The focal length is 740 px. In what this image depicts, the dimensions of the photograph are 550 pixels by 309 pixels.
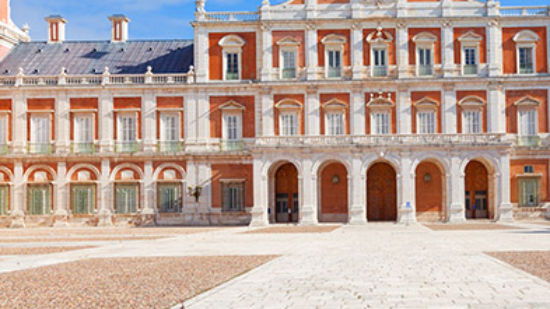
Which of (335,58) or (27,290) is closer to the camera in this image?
(27,290)

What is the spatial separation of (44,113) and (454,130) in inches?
947

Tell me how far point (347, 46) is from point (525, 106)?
11057mm

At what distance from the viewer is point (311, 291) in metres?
10.7

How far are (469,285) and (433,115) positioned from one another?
3229 cm

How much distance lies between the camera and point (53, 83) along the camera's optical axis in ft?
152

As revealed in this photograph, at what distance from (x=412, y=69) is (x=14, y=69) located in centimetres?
2474

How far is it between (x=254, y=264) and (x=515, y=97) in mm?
31252

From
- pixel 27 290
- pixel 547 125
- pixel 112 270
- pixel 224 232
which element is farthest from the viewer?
pixel 547 125

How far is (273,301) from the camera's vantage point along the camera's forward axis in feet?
32.3

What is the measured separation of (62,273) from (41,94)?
3357 cm

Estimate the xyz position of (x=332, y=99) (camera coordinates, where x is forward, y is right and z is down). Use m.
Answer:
(42.90, 3.36, -3.16)

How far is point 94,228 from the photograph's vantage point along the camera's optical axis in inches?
1656

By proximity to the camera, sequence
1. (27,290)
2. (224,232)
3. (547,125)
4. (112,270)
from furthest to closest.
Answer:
(547,125) > (224,232) > (112,270) > (27,290)

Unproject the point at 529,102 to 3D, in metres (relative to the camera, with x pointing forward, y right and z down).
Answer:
(42.11, 14.95, -3.07)

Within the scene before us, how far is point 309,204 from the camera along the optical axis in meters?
40.8

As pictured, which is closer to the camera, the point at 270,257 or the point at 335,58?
the point at 270,257

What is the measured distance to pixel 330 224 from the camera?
4026cm

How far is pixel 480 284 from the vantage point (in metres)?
10.9

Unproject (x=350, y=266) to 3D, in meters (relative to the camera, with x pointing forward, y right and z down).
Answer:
(14.63, 1.51, 2.23)

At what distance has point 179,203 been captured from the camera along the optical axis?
44555mm

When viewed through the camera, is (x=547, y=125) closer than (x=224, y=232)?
No

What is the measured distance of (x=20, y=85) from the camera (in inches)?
1812
